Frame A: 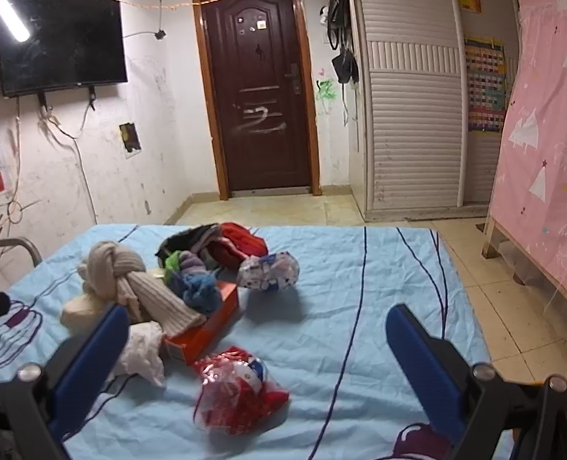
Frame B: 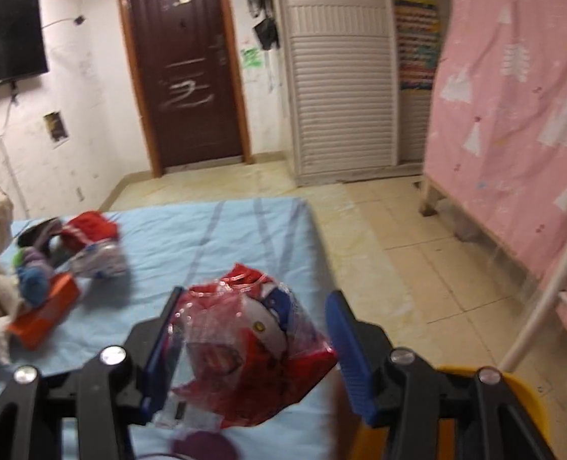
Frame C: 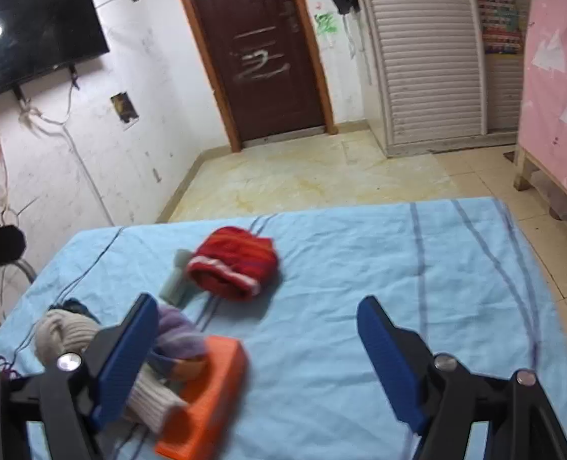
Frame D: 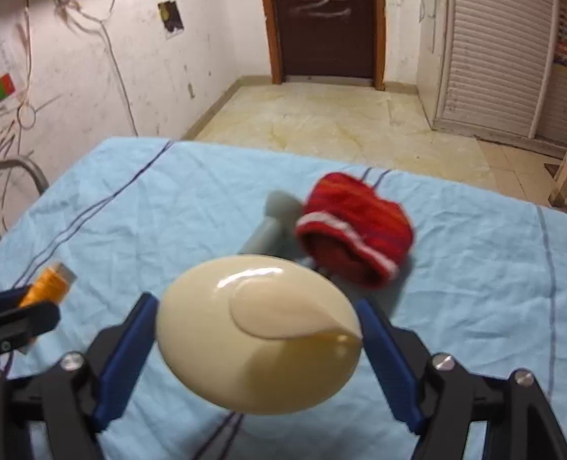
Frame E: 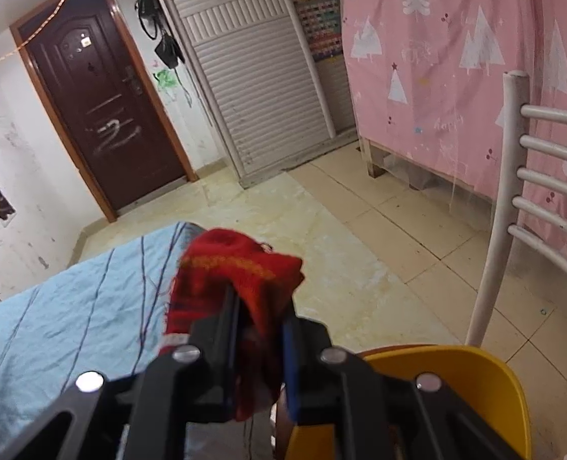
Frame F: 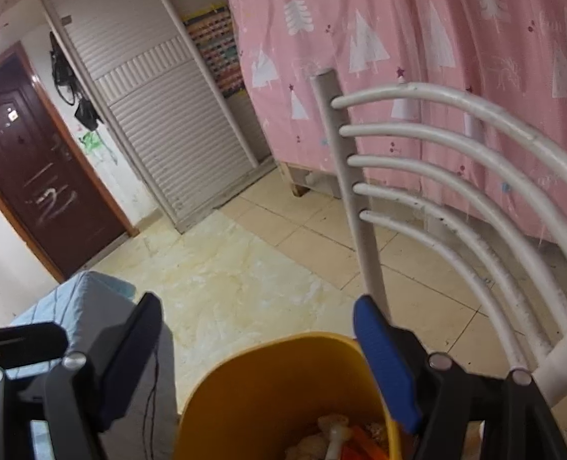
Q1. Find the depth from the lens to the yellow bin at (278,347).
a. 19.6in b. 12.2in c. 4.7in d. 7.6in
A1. b

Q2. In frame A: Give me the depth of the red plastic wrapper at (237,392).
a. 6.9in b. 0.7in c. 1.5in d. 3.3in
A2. a

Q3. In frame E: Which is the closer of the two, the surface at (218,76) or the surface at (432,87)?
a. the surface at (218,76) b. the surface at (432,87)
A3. b

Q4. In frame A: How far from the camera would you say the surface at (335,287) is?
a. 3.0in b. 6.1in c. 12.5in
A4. c

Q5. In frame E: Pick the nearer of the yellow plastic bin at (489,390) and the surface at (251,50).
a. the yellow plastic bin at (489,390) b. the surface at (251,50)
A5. a

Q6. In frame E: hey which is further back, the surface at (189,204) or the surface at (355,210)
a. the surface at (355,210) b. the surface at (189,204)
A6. b

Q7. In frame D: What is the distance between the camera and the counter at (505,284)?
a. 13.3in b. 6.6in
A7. b

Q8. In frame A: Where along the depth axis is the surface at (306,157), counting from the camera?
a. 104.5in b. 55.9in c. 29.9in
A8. a

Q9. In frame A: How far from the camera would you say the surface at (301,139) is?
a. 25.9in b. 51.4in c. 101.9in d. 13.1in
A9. c

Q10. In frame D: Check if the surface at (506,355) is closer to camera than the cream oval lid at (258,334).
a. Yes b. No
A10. b

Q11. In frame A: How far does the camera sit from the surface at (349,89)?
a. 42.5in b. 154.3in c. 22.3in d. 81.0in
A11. d

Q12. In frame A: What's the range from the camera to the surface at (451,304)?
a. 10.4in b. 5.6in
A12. a

